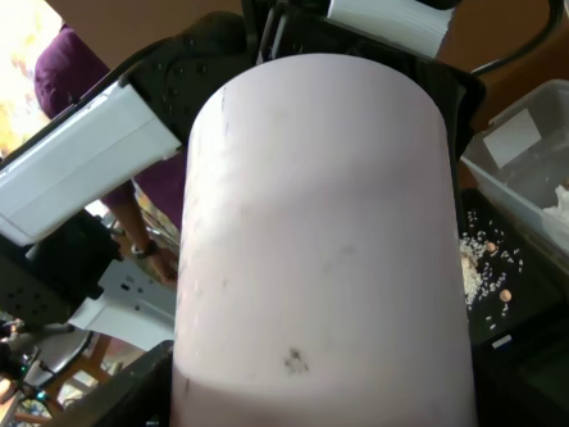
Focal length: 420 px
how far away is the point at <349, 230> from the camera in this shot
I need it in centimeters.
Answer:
Approximately 7.4cm.
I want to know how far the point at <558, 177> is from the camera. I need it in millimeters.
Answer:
About 589mm from the camera.
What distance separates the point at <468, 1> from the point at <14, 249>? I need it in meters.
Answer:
It comes to 0.878m.
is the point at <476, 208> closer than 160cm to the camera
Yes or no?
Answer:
Yes.
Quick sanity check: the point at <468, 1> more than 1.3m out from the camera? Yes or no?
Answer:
No.
